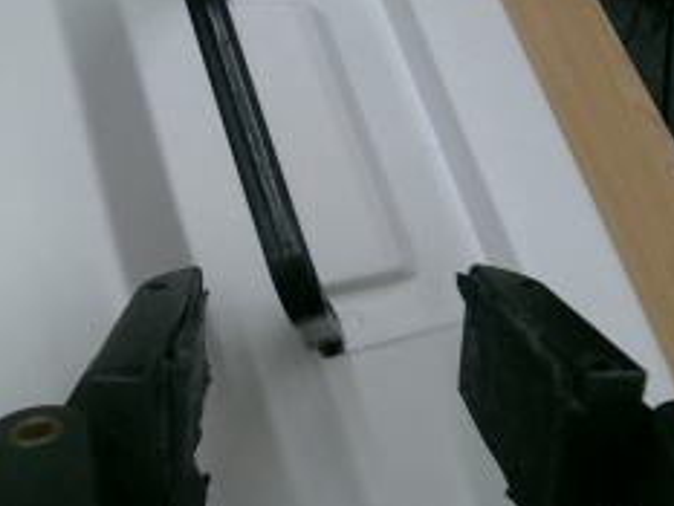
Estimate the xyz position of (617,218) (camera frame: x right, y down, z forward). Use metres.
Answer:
(0.161, -0.020, 0.380)

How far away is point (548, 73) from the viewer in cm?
40.4

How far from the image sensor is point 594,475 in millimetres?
76

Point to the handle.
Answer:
(258, 169)

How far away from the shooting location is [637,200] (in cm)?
39.1

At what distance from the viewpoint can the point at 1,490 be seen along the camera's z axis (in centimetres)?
5.5

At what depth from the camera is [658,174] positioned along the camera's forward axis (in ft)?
1.334

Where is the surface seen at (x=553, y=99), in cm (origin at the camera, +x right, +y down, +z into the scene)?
(13.1, -9.3, 39.8)

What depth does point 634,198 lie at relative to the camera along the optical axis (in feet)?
1.284

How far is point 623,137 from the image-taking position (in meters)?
0.408

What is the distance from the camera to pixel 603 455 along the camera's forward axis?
7.5 centimetres

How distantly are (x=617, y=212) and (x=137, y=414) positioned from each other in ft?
1.200
